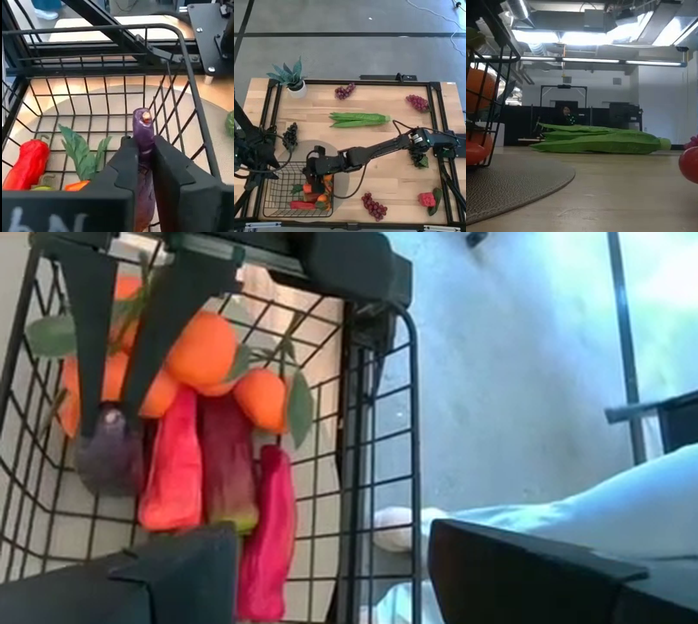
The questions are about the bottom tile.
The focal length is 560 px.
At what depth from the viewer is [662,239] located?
3039 millimetres

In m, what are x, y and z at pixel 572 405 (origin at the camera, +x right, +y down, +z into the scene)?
(0.822, -0.080, 2.207)

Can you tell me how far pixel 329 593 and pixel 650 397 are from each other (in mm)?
2438

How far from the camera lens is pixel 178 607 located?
68 mm

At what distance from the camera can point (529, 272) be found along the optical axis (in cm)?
237.6

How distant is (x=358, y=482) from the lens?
0.471 meters

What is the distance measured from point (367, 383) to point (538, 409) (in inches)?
67.71

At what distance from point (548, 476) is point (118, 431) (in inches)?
76.02

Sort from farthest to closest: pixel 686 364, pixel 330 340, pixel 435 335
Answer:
1. pixel 686 364
2. pixel 435 335
3. pixel 330 340

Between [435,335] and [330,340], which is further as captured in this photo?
[435,335]

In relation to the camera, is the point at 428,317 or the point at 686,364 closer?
the point at 428,317

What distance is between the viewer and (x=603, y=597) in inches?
2.72

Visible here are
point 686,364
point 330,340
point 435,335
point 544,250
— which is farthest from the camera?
point 686,364

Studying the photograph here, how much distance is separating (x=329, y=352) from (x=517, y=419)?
1627mm

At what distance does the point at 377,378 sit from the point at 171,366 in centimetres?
22.6

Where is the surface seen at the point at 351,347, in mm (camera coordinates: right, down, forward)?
(0, -71, 505)

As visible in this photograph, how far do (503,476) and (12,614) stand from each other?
1911 mm

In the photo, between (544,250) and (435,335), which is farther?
(544,250)

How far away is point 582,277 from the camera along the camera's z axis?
2567mm

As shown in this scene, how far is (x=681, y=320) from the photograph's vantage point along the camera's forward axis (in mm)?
2865

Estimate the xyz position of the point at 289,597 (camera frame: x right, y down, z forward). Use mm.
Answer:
(-45, 125, 406)

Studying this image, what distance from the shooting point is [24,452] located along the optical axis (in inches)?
13.12

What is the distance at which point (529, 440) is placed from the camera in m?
2.007
